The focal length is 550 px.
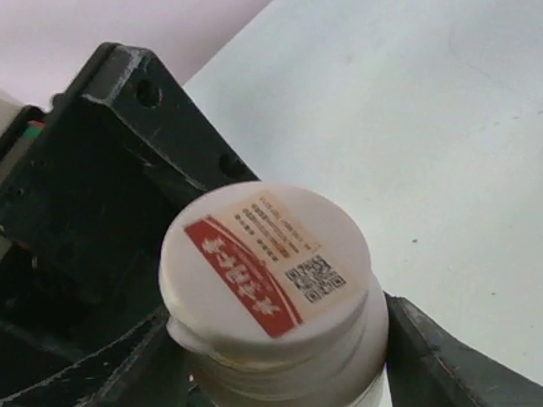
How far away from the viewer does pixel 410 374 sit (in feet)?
0.364

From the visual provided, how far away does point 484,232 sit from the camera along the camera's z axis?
1.341ft

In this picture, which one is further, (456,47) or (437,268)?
(456,47)

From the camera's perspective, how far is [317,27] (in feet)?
2.032

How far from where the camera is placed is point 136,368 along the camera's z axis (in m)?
0.093

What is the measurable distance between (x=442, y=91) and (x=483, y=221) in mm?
137

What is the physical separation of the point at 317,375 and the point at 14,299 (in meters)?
0.099

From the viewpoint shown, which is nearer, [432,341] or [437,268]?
[432,341]

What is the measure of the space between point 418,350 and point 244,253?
0.039 m

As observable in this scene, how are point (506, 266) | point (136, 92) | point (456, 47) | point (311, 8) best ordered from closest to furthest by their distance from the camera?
point (136, 92) → point (506, 266) → point (456, 47) → point (311, 8)

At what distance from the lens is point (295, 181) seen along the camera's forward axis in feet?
1.755

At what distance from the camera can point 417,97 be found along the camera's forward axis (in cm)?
50.2

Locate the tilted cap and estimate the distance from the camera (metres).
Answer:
(263, 255), 0.102 metres

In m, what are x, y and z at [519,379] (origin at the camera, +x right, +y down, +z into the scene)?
(0.040, 0.029, 0.086)

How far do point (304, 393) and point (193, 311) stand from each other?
0.030 m

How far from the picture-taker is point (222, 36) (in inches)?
28.89

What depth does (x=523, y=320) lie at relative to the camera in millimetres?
366

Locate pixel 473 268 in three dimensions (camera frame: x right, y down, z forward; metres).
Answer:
(0.150, 0.049, 0.401)
